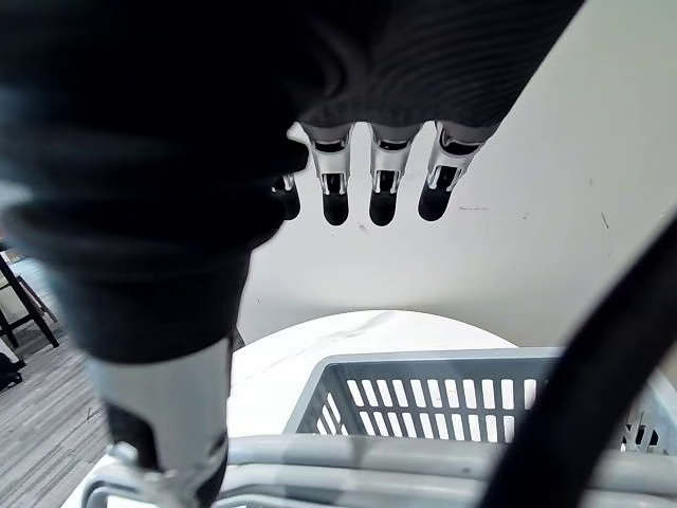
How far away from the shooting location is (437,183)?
0.538 feet

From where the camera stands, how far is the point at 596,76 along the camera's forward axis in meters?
0.42

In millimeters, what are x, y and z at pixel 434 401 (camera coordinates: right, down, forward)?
(107, 138, 326)

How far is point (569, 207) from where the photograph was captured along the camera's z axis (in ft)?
1.63

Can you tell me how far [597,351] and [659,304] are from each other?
43 mm

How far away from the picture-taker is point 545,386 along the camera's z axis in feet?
0.42

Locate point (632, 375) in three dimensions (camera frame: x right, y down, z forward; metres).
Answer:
(0.127, 0.046, 0.132)

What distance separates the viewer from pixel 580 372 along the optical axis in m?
0.13

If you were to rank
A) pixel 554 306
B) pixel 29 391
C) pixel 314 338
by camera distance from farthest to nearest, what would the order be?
pixel 29 391
pixel 314 338
pixel 554 306

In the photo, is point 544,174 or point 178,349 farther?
point 544,174

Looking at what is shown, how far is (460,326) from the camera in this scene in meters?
0.64

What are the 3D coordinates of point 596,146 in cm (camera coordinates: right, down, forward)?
(38.3, -17.3, 45.5)

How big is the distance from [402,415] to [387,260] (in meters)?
0.34

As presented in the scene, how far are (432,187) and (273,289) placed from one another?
63.5cm

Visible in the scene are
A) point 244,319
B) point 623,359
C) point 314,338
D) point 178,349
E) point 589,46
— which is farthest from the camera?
point 244,319

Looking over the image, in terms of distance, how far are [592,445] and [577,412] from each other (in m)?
0.01

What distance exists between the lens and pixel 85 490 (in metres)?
0.18

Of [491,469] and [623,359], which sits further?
[623,359]

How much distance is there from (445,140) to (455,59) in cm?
6.5

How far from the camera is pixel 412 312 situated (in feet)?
2.18

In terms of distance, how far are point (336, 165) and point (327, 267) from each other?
53.1cm

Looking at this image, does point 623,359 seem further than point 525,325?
No

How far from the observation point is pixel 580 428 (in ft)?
0.30
